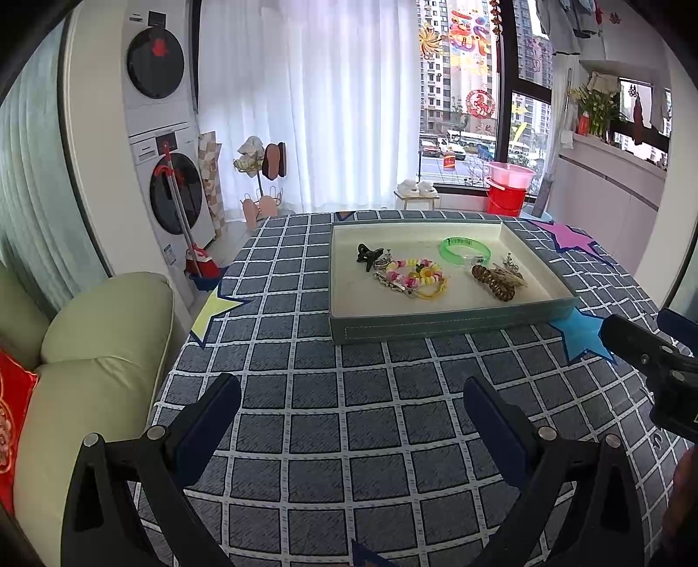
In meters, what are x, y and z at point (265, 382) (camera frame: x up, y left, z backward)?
(-0.073, 0.075, -0.217)

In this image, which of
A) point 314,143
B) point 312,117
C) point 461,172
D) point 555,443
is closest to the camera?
point 555,443

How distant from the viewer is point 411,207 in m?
1.77

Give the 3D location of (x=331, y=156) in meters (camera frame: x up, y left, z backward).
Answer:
(0.971, 0.136, -1.667)

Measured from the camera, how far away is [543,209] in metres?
1.67

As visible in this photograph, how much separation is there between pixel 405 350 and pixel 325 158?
1.77 metres

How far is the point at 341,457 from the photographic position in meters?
0.17

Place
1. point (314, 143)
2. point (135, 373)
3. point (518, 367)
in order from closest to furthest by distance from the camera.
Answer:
1. point (518, 367)
2. point (135, 373)
3. point (314, 143)

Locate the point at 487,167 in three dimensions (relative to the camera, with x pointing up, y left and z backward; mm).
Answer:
(1066, -1111, -1812)

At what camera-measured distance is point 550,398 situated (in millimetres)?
180

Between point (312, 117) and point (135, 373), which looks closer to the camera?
point (135, 373)

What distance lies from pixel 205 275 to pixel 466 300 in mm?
1258

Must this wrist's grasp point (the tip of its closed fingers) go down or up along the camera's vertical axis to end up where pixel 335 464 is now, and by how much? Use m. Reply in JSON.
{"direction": "down", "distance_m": 0.080}

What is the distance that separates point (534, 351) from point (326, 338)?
21.3cm

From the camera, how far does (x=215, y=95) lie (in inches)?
53.64

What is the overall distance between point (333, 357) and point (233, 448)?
0.390 feet

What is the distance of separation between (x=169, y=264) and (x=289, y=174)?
1.03m

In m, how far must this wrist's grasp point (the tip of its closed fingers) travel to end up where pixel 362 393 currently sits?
0.09

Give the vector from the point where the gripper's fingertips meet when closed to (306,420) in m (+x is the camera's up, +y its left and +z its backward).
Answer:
(-0.058, 0.034, -0.058)

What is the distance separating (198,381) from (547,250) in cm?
54.2

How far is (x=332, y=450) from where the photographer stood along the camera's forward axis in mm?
169

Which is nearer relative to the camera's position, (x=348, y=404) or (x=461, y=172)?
(x=348, y=404)

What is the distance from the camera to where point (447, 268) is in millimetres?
337

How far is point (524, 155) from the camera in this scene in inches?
65.47

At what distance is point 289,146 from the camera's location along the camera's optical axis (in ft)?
5.33

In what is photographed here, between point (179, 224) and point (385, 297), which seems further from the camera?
point (179, 224)

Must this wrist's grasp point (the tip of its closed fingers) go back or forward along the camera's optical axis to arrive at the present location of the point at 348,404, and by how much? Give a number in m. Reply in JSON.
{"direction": "forward", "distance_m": 0.069}
